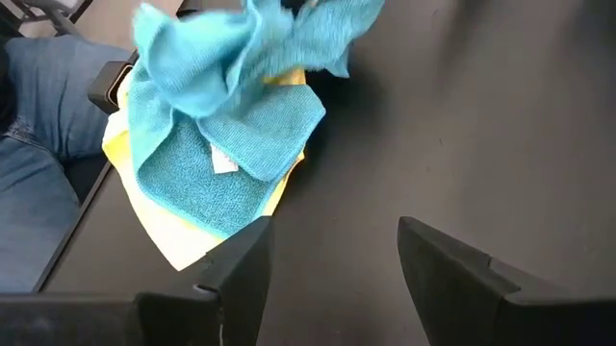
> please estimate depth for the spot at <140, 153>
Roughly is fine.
24 cm
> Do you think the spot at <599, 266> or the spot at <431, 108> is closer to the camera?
The spot at <599, 266>
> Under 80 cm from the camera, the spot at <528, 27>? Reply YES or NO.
YES
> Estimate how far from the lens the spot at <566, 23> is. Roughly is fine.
30 cm
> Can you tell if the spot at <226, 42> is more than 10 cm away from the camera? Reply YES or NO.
YES
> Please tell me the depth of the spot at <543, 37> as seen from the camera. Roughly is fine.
30 cm
